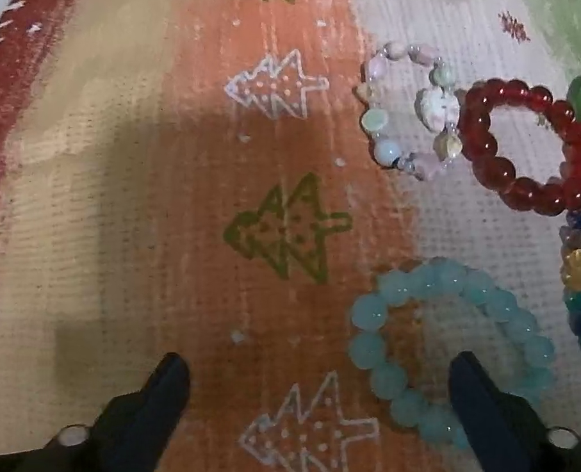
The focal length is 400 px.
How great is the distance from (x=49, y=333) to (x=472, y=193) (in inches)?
6.71

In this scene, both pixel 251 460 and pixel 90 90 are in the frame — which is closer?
pixel 251 460

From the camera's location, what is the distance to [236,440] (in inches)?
4.36

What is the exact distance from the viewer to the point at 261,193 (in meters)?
0.141

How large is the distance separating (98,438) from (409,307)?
9.9 centimetres

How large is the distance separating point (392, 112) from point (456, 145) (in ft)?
0.095

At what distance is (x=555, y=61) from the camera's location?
0.538 feet

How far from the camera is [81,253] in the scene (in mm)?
138

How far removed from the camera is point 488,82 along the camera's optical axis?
0.516ft

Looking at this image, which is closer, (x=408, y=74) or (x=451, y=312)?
(x=451, y=312)

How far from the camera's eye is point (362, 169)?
143 millimetres

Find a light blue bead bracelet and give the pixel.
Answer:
(448, 347)

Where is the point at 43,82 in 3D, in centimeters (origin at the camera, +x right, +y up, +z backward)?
(-13.9, 8.7, -17.7)

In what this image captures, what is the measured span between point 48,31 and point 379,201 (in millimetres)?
234

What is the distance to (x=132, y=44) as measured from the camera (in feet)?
0.581

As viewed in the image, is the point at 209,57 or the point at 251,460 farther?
the point at 209,57

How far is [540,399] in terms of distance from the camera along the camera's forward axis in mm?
109

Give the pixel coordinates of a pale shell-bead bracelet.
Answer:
(410,113)

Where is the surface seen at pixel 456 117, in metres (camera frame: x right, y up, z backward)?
(0.069, 0.051, -0.151)

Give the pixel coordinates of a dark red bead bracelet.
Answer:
[528, 148]
